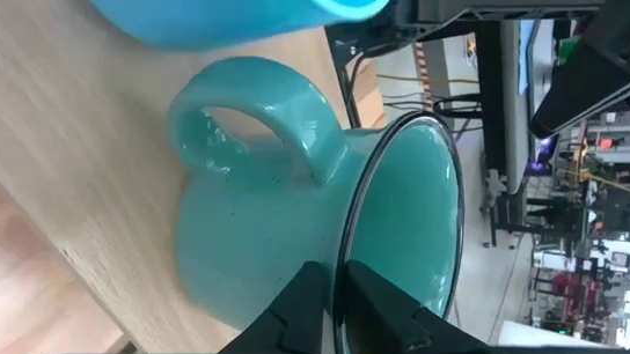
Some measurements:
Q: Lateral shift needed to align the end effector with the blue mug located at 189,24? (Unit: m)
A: left: 0.041 m
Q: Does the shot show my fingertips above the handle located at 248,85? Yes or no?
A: no
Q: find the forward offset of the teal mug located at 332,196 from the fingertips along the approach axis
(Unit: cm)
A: 1.2 cm
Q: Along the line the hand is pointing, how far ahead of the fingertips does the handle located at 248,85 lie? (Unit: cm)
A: 2.1 cm
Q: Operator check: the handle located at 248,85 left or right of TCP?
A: left
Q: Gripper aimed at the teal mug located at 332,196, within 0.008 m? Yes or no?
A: no
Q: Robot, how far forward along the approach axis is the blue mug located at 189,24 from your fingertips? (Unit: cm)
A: 2.7 cm
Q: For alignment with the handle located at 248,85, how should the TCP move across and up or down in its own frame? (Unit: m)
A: left: 0.023 m and up: 0.051 m
